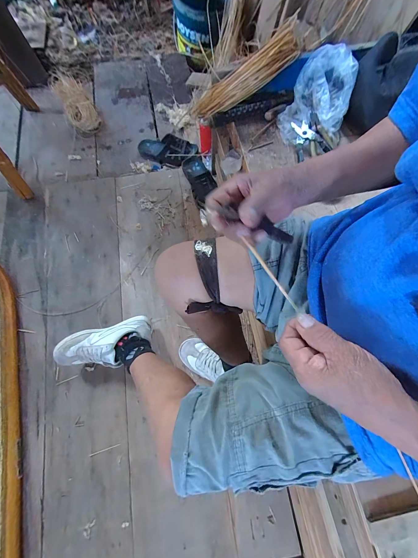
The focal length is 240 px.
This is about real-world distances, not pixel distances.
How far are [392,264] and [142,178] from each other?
92.7cm

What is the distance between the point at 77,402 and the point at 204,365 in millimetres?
377

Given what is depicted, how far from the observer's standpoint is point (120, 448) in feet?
2.10

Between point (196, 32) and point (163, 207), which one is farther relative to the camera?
point (196, 32)

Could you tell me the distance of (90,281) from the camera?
79.5 centimetres

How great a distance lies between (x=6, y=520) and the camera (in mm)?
575

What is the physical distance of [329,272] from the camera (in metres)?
0.29

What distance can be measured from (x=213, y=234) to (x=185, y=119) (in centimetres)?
58.9

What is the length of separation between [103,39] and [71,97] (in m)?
0.87

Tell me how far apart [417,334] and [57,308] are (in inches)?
33.79

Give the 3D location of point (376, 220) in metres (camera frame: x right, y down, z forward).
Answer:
(0.181, -0.063, 0.260)

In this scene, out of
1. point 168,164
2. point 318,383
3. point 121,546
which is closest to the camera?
point 318,383

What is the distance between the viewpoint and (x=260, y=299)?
1.257 feet

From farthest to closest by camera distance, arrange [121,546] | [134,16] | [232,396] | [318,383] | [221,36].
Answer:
1. [134,16]
2. [221,36]
3. [121,546]
4. [232,396]
5. [318,383]

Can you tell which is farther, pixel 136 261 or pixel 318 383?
pixel 136 261

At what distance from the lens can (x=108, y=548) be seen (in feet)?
1.89

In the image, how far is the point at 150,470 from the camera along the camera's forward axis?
0.62m

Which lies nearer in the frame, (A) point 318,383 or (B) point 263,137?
(A) point 318,383

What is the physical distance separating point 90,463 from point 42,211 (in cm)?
80.5

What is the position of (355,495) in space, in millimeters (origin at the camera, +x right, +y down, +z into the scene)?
(233, 345, 380)

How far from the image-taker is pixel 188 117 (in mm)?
1053

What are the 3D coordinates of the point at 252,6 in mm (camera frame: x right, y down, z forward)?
(205, -1276, 1133)

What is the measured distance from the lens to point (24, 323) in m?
0.75
